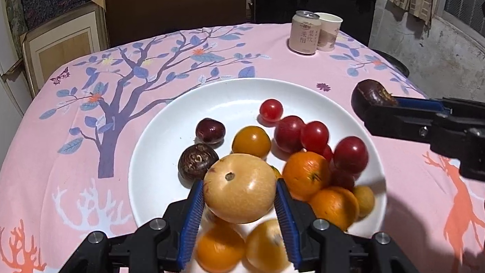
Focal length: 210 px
1. Looking at the yellow round fruit, how wide is it?
It measures about 39 mm.
2. Find the distance between the white plate @ (173, 126) and the yellow round fruit @ (240, 188).
approx 159 mm
3. Work out which of the drink can and the white plate is closer to the camera.
the white plate
4. Please tell me the depth of the yellow round fruit as seen from the camera.
The yellow round fruit sits about 102 mm away.
5. In this image, which is closer: the paper cup or the pink tablecloth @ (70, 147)?
Looks like the pink tablecloth.
